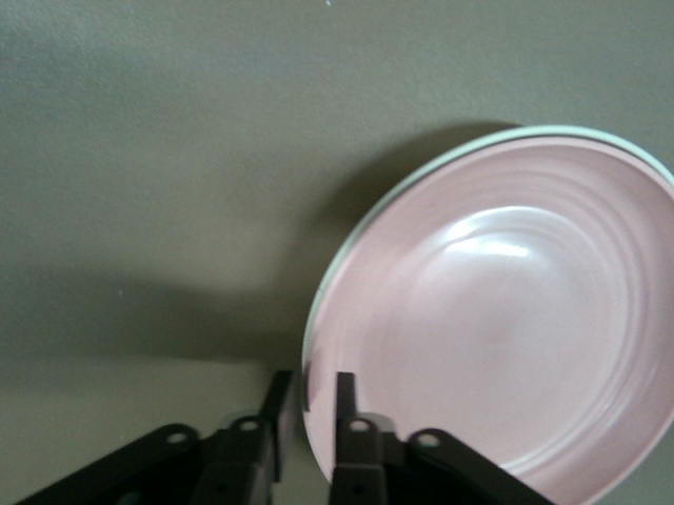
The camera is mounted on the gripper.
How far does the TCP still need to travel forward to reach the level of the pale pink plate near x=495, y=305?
roughly 23 millimetres

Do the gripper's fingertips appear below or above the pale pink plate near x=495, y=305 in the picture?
below

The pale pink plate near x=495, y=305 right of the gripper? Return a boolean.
true

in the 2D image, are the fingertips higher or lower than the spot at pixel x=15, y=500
higher

